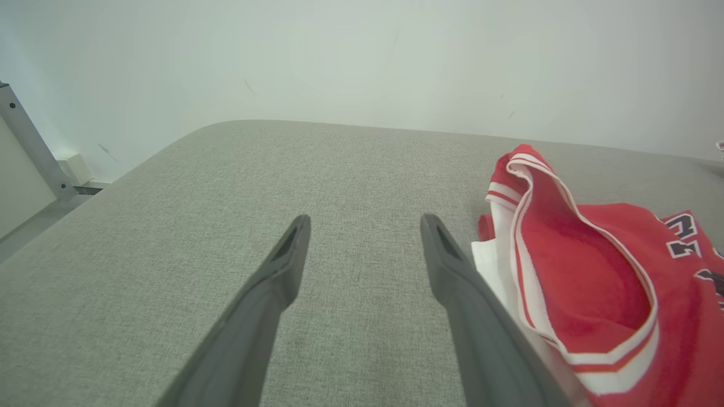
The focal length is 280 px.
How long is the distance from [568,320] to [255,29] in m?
0.677

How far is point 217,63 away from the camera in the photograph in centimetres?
58.0

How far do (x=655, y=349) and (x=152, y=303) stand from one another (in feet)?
1.026

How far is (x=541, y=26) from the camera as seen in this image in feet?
1.656

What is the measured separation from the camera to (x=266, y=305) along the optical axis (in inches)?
2.84

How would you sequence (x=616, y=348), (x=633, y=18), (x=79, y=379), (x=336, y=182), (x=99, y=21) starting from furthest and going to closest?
(x=99, y=21) → (x=633, y=18) → (x=336, y=182) → (x=79, y=379) → (x=616, y=348)

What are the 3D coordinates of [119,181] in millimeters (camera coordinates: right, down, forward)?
(-299, -44, 325)

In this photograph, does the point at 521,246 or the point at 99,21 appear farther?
the point at 99,21

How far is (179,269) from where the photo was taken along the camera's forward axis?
8.29 inches

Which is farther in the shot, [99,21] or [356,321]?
[99,21]

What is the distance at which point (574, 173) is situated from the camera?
0.337 meters

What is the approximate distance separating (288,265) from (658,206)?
40.2 centimetres

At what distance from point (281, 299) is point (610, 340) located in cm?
17.9

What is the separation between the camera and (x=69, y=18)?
541 mm

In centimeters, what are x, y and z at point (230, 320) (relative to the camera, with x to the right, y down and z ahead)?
(-3.1, 2.5, 6.4)

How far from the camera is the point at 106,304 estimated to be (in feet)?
0.616

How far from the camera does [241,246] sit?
22.7cm

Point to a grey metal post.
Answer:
(27, 142)
